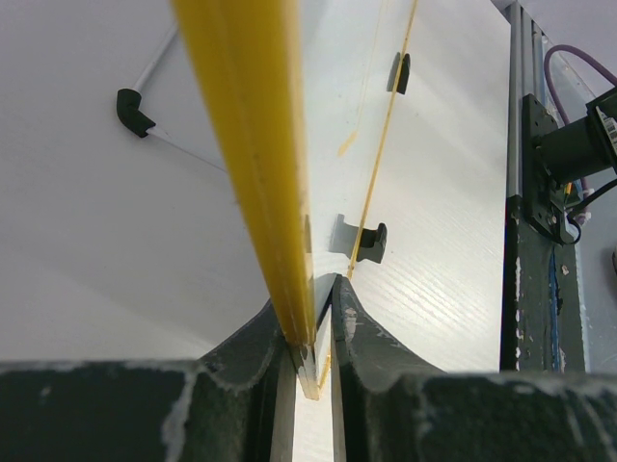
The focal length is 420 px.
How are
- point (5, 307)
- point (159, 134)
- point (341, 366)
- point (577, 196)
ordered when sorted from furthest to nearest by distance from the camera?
point (577, 196), point (159, 134), point (5, 307), point (341, 366)

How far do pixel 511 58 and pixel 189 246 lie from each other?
0.534 meters

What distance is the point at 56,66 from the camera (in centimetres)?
20.0

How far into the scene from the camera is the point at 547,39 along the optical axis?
0.651 m

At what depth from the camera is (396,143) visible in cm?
33.9

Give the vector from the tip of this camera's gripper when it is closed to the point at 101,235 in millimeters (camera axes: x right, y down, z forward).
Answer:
(-94, -17, 40)

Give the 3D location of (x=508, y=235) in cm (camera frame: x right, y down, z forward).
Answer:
(19.9, 0.4, 40.8)

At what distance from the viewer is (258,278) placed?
0.229 m

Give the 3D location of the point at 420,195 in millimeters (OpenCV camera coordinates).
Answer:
(92, -29, 337)

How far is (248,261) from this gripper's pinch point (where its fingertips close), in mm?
86

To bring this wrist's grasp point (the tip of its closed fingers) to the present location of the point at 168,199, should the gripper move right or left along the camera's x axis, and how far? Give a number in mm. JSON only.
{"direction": "left", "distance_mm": 72}

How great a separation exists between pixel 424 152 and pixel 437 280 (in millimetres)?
114

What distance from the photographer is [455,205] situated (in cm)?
36.2

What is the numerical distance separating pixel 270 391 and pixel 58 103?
19.2 cm

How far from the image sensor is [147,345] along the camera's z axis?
18.7cm

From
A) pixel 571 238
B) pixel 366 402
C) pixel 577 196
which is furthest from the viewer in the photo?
pixel 577 196

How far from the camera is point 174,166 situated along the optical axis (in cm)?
22.0

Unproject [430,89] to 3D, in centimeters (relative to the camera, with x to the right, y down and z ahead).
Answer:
(11.7, -13.6, 39.7)

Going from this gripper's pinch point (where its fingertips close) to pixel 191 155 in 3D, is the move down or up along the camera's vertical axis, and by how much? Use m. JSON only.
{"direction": "up", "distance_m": 0.060}

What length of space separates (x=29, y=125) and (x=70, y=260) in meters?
0.064

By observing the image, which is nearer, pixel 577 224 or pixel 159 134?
pixel 159 134

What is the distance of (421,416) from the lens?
3.2cm

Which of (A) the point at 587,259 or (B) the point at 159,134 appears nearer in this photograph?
(B) the point at 159,134

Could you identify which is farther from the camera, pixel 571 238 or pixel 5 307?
pixel 571 238

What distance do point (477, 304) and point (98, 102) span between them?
0.993ft

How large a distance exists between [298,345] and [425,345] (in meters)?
0.217

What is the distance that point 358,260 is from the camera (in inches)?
10.58
